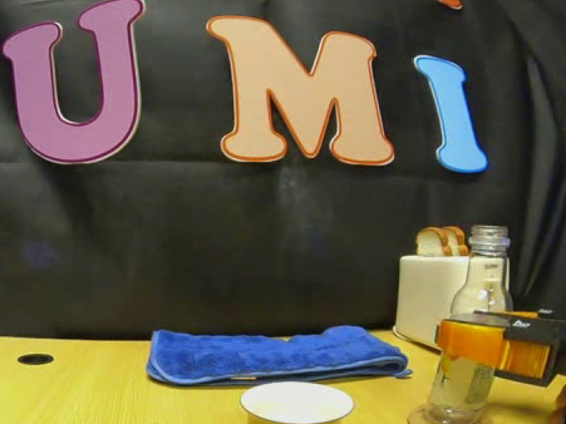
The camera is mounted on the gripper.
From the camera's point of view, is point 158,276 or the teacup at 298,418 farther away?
point 158,276

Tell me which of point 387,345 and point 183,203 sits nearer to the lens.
point 387,345

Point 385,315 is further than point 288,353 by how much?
about 28.5 centimeters

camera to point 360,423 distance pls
about 34.0 centimeters

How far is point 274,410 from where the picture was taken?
about 25.7 centimeters

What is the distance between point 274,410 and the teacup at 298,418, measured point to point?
about 2.1 centimeters

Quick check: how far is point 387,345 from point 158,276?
about 38.1 centimeters

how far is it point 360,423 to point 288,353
about 15.0 centimeters

